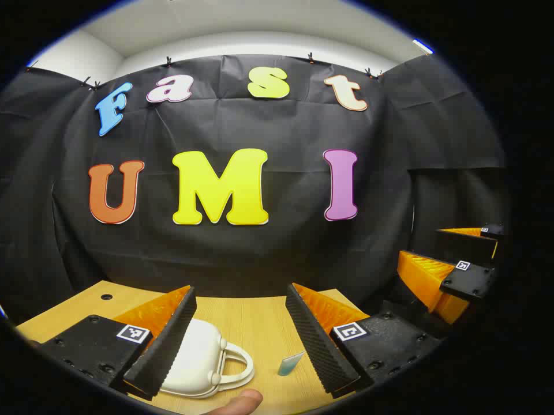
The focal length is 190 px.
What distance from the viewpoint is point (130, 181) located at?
19.39 inches

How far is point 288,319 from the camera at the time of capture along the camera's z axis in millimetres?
480

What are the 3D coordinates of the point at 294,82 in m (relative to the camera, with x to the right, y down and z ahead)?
(0.103, -0.599, 0.603)

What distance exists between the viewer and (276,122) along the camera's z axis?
0.60 m

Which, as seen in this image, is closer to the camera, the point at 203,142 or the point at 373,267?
the point at 203,142

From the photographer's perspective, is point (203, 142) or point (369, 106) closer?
point (203, 142)

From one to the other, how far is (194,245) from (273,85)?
2.478 ft

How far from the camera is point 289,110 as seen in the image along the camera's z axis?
1.990 ft

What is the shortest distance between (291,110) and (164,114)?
1.610 feet

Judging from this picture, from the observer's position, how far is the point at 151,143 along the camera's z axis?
51.2cm

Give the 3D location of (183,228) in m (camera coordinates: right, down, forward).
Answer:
(-0.300, 0.079, 0.535)

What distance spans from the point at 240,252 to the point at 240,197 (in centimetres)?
20.3

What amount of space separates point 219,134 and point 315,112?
381mm

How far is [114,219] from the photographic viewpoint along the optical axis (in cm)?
47.4

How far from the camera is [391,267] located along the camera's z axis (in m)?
0.64

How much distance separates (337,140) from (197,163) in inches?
20.17

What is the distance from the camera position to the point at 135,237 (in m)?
0.50

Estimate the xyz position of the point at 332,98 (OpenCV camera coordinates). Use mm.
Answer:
(258, -516, 621)

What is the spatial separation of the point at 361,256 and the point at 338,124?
1.940 ft

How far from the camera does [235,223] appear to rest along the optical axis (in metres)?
0.56

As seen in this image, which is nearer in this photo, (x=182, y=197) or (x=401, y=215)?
(x=182, y=197)
